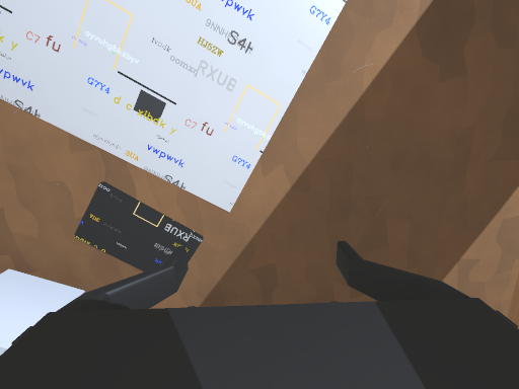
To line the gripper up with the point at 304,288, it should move 3.9 cm right and 8.0 cm down.
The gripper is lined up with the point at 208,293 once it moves 4.5 cm left and 8.3 cm down.
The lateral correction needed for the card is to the left.
